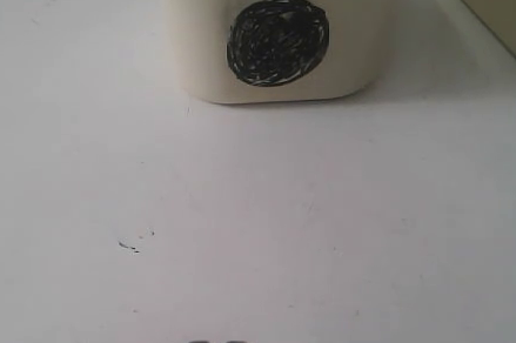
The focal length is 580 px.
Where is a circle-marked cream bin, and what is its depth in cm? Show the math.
Location: (283, 39)
Endpoints: (171, 38), (390, 38)
Size in the image = 390 − 171 = 219 px
True size ≈ 15.5 cm
Depth = focal length × true size ÷ size in the image = 580 × 15.5 ÷ 219 = 41.1 cm
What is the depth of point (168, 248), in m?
0.322
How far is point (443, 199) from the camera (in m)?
0.345
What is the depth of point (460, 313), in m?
0.282
